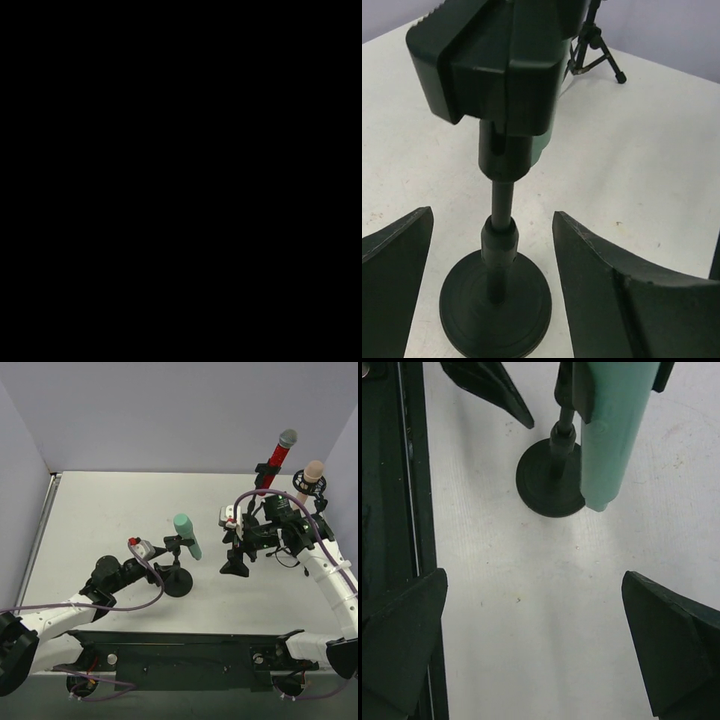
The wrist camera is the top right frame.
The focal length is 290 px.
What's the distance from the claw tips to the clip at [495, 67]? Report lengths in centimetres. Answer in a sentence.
The distance separating the clip at [495, 67] from the fingertips is 9.2 centimetres.
